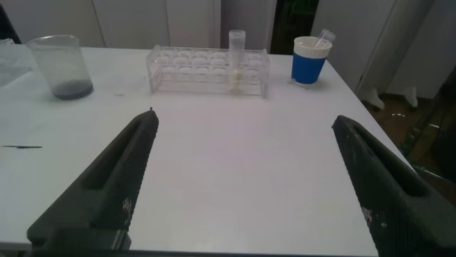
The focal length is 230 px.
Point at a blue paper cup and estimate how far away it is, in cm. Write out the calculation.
Location: (309, 56)
Edges: (309, 83), (313, 37)
Size in the image = sqrt((313 - 309)**2 + (83 - 37)**2) = 46 px
Actual size ~ 10.3 cm
Depth = focal length * actual size / size in the image = 230 * 10.3 / 46 = 51.5 cm
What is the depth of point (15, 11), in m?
1.169
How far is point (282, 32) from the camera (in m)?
2.774
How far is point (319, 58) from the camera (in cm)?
47.6
